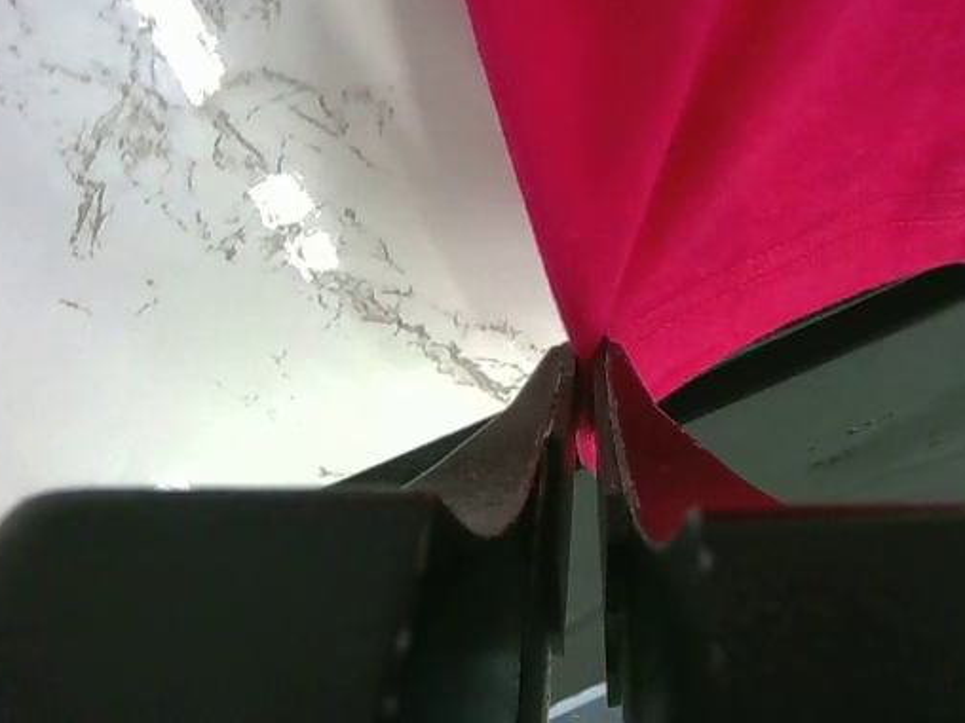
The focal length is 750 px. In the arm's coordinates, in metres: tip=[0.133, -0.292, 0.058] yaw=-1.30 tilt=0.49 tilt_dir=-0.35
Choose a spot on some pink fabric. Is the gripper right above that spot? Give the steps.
Pink fabric: at (800, 50)
Spot straight below the gripper: (524, 252)
Error right in the image: about 0.056 m
Error up in the image: about 0.054 m
Image right, in the arm's axes = (cos(yaw), sin(yaw)) = (cos(-1.30), sin(-1.30)) = (0.267, -0.964)
Image up, in the arm's axes = (-sin(yaw), cos(yaw)) = (0.964, 0.267)
Move = error right * image right + error up * image up = 0.056 * (0.267, -0.964) + 0.054 * (0.964, 0.267) = (0.067, -0.040) m
Target = tip + move = (0.133, -0.292) + (0.067, -0.040) = (0.200, -0.332) m
Length of the move = sqrt(0.067^2 + (-0.040)^2) = 0.078 m
Lined up (within 0.02 m)? 0.078 >= 0.02, so no
